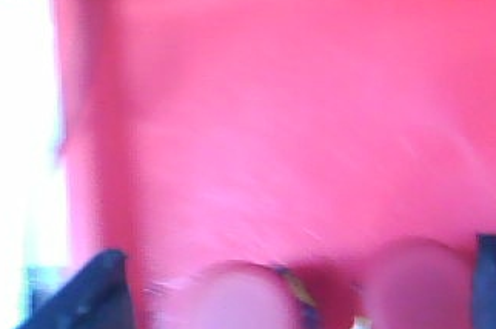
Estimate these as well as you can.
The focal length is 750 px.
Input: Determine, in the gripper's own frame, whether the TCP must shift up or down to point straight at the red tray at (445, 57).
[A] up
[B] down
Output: B
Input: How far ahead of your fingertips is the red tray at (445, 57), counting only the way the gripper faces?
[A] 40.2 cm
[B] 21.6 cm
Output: B
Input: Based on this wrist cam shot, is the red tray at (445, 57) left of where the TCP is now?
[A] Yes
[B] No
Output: B
